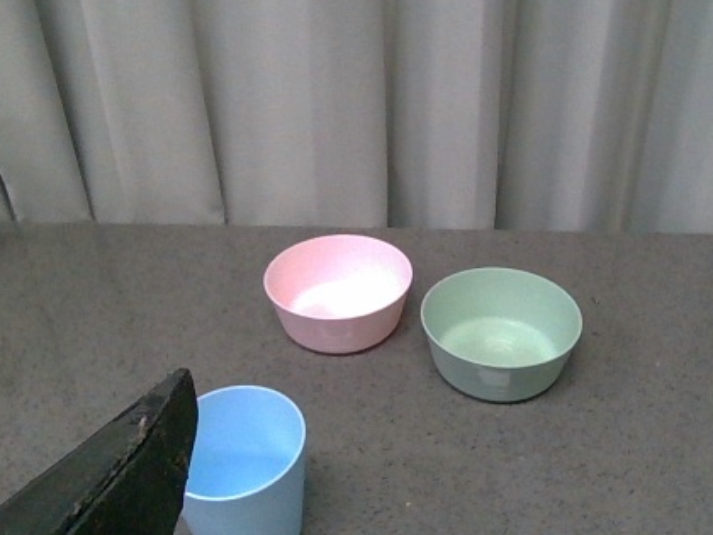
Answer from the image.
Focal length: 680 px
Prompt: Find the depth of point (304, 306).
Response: 588 millimetres

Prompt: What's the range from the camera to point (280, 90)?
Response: 636 millimetres

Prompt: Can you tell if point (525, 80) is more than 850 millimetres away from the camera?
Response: nope

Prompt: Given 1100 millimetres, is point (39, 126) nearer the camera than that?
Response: yep

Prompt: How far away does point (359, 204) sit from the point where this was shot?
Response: 698 millimetres

